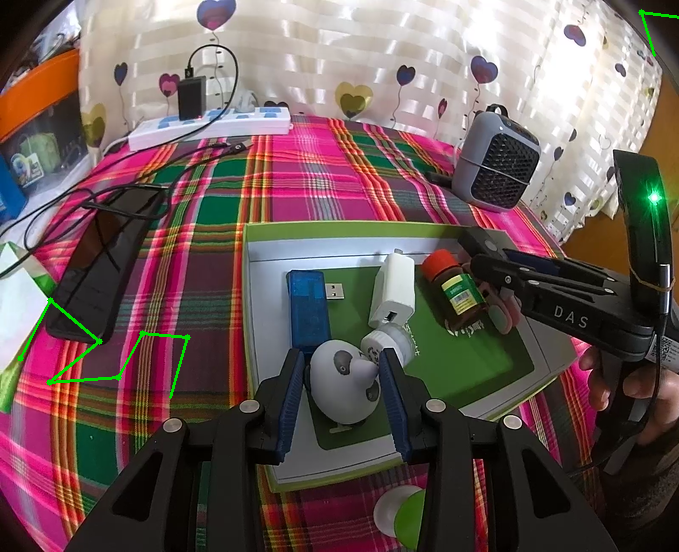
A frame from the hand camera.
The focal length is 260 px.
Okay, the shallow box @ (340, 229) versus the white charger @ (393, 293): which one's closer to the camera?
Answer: The white charger.
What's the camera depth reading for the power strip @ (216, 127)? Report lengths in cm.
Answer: 28.7 centimetres or so.
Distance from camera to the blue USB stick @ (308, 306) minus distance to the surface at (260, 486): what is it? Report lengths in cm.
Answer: Approximately 4.9 centimetres.
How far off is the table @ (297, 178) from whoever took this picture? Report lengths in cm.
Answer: 25.2 centimetres or so.
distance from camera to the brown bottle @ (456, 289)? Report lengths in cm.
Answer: 16.9 centimetres from the camera.
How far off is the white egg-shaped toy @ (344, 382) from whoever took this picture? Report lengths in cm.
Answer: I'd estimate 11.1 centimetres.
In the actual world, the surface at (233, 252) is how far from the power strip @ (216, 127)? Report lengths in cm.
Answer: Straight line: 24.5 centimetres.
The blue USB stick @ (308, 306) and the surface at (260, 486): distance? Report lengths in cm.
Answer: Straight line: 10.4 centimetres.
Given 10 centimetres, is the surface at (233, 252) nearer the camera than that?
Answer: no
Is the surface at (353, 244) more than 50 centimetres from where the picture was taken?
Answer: no
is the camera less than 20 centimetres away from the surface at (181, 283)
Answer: yes
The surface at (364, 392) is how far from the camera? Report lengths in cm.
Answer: Approximately 11.2 centimetres.
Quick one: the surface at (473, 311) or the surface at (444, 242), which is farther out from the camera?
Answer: It would be the surface at (444, 242).
